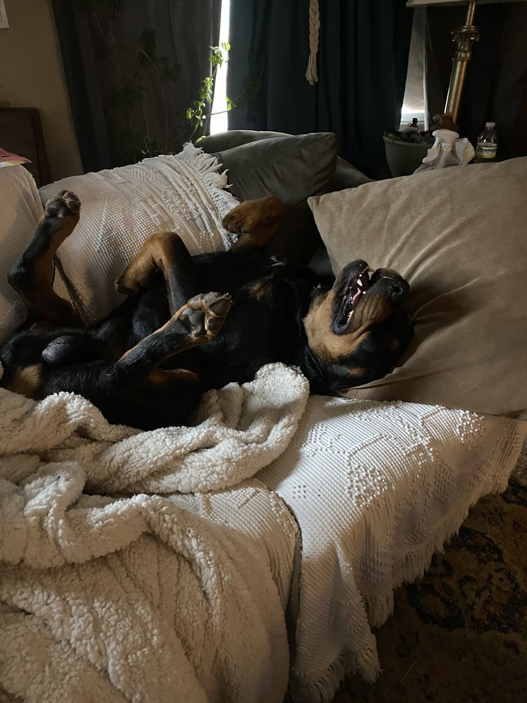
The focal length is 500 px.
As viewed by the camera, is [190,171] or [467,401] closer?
[467,401]

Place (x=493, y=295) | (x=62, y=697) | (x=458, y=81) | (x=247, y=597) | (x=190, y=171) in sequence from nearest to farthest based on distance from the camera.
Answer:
(x=62, y=697), (x=247, y=597), (x=493, y=295), (x=190, y=171), (x=458, y=81)

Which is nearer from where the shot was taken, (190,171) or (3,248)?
(3,248)

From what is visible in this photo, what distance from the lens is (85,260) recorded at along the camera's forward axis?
1.48 metres

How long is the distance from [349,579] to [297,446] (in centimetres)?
30

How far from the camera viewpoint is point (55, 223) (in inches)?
52.1

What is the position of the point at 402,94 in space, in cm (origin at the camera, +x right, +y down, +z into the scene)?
(90, -166, 326)

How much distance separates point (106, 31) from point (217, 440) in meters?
2.42

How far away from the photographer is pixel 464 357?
118 centimetres

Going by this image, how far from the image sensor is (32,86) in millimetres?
2564

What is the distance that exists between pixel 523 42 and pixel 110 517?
3142mm

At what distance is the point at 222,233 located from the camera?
164 centimetres

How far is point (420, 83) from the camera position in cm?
321

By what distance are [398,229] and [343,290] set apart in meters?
0.24

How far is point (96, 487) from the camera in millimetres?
1055

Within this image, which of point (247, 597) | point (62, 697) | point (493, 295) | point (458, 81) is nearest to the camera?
point (62, 697)

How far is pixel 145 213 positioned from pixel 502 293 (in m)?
1.04

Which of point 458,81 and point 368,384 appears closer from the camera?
point 368,384

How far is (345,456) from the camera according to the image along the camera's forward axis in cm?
112

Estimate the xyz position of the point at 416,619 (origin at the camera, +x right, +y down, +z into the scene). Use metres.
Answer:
(0.42, 0.74, 1.39)

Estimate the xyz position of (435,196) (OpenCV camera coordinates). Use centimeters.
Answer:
(47, -42, 136)

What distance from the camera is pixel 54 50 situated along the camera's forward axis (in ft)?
8.26

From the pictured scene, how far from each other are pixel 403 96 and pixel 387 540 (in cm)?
307
